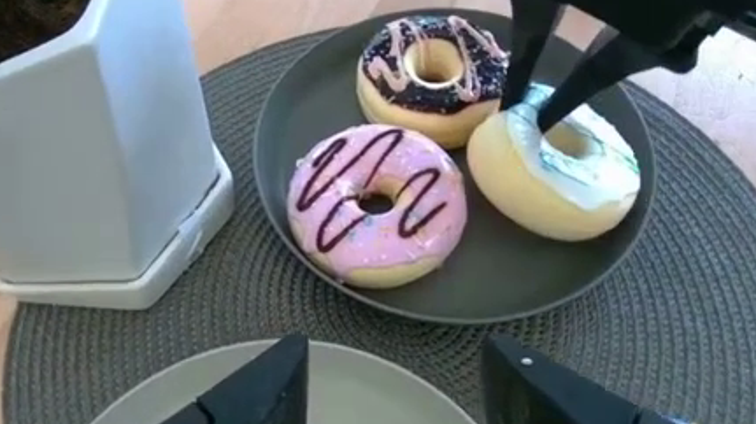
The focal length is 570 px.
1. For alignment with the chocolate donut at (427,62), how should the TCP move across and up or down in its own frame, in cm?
To center the chocolate donut at (427,62) on the tool axis, the gripper moves 4.1 cm to the right and 5.3 cm up.
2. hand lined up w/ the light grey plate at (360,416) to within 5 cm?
nope
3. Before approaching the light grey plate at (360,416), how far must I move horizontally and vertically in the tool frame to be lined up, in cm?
It's 0.2 cm to the right and 8.3 cm down.
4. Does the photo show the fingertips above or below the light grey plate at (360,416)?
In the photo, the fingertips are above the light grey plate at (360,416).
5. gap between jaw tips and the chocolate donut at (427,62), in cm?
23.3 cm.
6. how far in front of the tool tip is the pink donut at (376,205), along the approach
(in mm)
Around 160 mm to go.
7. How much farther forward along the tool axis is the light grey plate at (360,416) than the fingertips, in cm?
Still 10.2 cm.
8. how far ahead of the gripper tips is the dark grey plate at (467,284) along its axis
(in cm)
Looks like 14.8 cm.
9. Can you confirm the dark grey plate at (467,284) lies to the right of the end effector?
yep
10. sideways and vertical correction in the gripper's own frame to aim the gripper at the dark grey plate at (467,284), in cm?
In the gripper frame, pointing the fingers straight at the dark grey plate at (467,284) calls for a shift of 5.3 cm to the right and 4.4 cm down.
